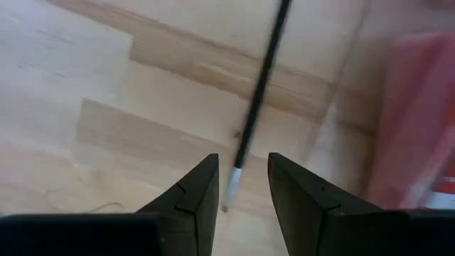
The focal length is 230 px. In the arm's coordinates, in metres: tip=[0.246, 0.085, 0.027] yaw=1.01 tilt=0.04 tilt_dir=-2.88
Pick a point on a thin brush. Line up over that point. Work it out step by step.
Thin brush: at (257, 96)
Where the gripper would land: (245, 136)
Gap right in the picture ~ 0.007 m
Gap up in the picture ~ 0.025 m
Picture right, in the arm's axes = (cos(yaw), sin(yaw)) = (cos(1.01), sin(1.01)) = (0.532, 0.847)
Picture up, in the arm's axes = (-sin(yaw), cos(yaw)) = (-0.847, 0.532)
Move = gap right * picture right + gap up * picture up = 0.007 * (0.532, 0.847) + 0.025 * (-0.847, 0.532) = (-0.017, 0.019) m
Target = tip + move = (0.246, 0.085) + (-0.017, 0.019) = (0.229, 0.104) m
Distance to move = sqrt((-0.017)**2 + 0.019**2) = 0.025 m
Lined up to begin with (within 0.02 m)? 0.025 >= 0.02, so no
